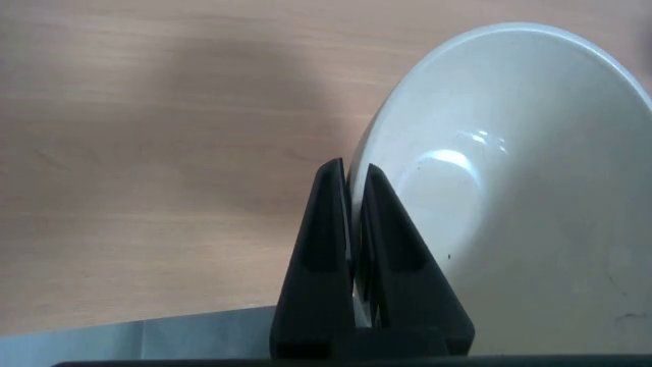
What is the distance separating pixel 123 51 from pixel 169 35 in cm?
4.0

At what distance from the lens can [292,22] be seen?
1.070 ft

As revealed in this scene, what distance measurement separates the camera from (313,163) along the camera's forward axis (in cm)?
30.6

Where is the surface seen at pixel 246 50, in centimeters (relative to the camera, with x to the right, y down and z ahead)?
(-7.4, -12.7, 30.7)

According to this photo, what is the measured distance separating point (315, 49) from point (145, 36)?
151 mm

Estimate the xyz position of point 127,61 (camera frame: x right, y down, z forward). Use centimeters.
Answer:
(-16.6, -10.5, 27.6)

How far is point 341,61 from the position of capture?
32.7cm

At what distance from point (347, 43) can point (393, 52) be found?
49mm

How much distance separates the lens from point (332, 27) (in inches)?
13.20

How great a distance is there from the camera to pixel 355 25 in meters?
0.342

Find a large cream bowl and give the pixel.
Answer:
[530,184]

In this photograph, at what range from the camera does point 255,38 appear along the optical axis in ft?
1.023

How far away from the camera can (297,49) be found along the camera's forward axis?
1.049 ft

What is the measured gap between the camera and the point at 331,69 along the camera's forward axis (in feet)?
1.060

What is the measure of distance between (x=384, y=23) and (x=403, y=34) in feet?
0.077
